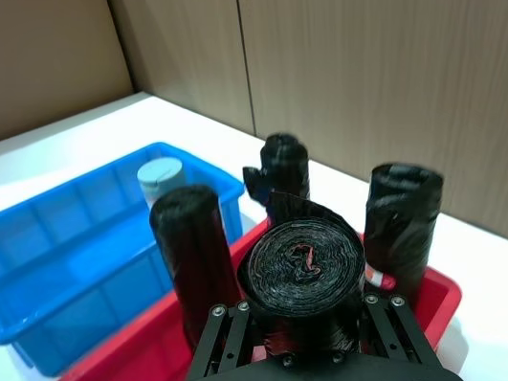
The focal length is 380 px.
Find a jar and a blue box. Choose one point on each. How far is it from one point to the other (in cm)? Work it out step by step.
Jar: pixel (162, 182), depth ≈ 39.8 cm
Blue box: pixel (59, 241), depth ≈ 42.7 cm
Difference across the image ≈ 14.6 cm
Depth difference = 42.7 - 39.8 = 2.9 cm
Distance = √(difference across the image² + depth difference²) = √(14.6² + 2.9²) = 14.9 cm
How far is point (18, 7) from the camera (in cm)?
64.6
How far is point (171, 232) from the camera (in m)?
0.223
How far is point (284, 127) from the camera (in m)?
0.569
